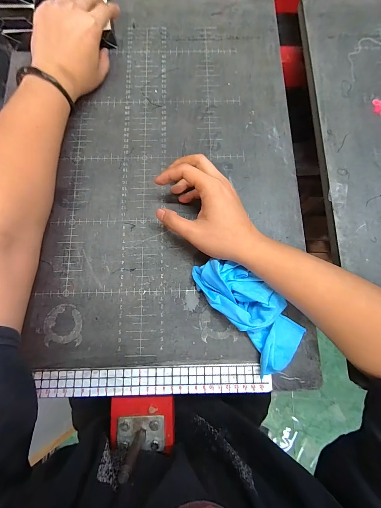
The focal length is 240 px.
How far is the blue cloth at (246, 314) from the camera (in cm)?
29.4
